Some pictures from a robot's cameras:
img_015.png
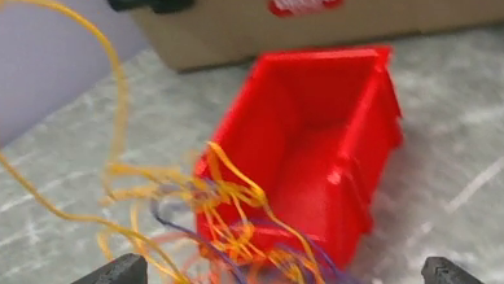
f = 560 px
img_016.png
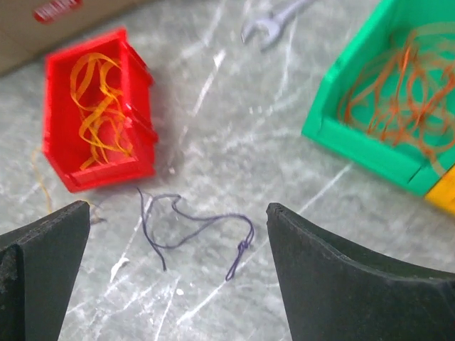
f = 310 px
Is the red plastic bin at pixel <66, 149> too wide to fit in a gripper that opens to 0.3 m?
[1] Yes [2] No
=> [2] No
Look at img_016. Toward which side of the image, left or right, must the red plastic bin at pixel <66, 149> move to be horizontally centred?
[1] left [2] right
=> [2] right
